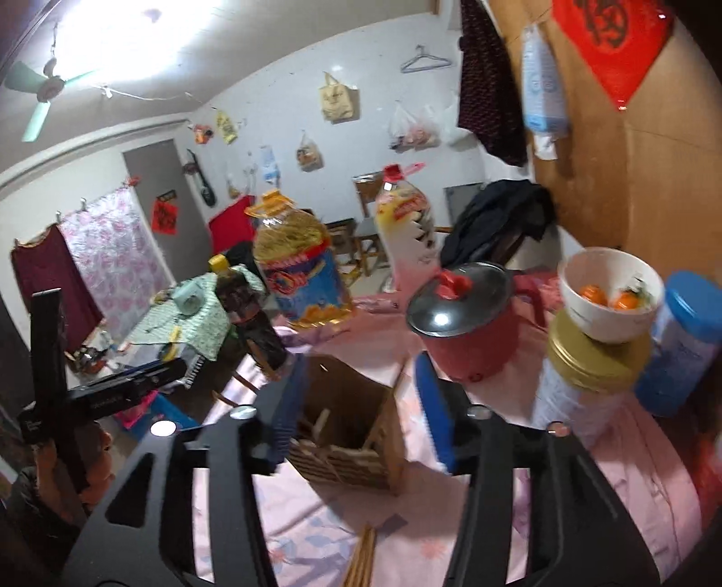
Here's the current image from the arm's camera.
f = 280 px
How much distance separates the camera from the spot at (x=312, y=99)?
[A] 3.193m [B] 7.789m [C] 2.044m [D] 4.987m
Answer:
[C] 2.044m
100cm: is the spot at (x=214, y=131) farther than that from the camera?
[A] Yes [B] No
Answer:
[A] Yes
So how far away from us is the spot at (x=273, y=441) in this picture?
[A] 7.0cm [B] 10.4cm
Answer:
[A] 7.0cm
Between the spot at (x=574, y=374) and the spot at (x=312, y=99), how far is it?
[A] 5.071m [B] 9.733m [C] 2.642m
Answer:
[C] 2.642m
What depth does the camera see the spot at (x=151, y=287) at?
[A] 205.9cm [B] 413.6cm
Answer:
[A] 205.9cm
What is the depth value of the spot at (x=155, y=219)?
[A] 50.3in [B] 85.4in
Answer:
[B] 85.4in
